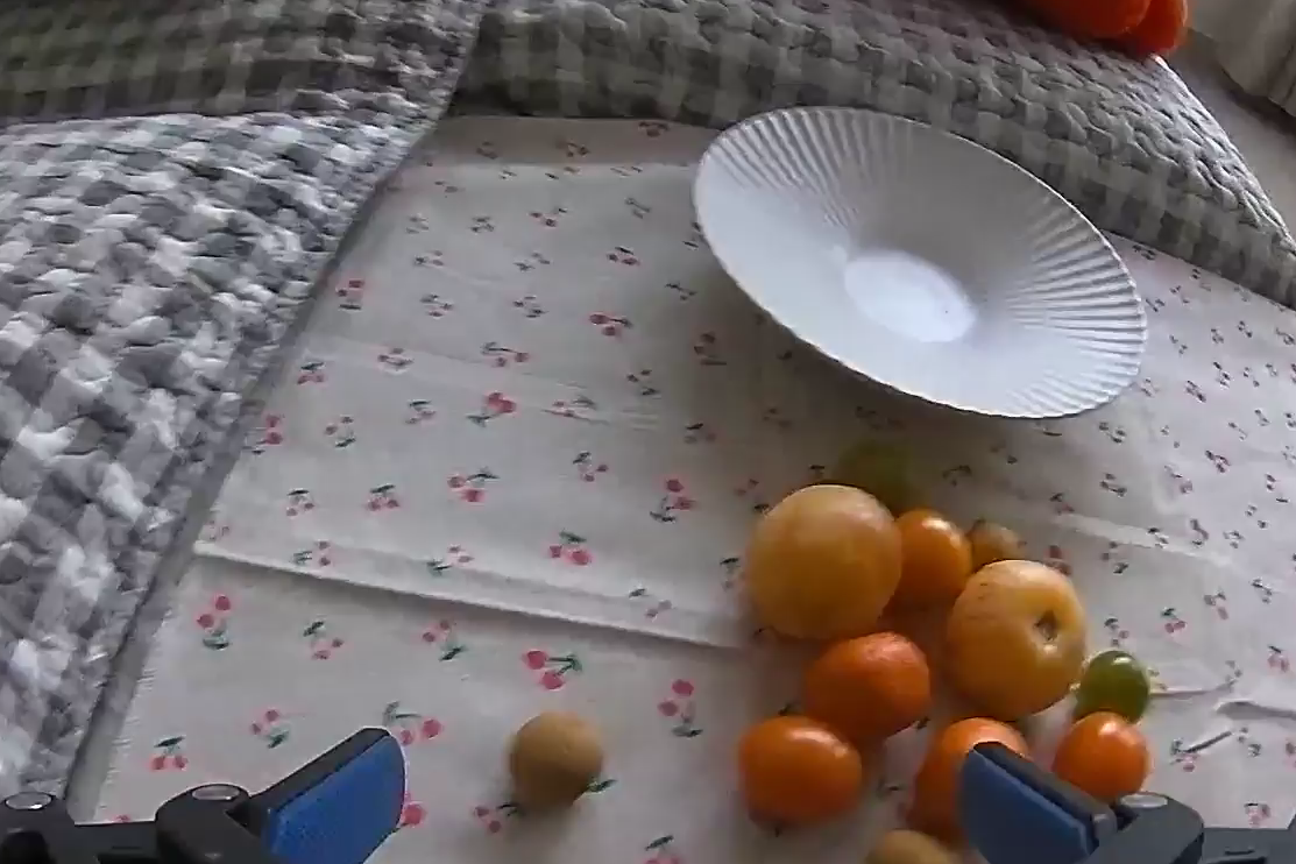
how wide the brown fruit at (x=554, y=758) is, in centimetres? Round it. Number only. 3
Find the depth of the brown fruit at (x=554, y=758). Answer in centimetres. Round it. Number only. 23
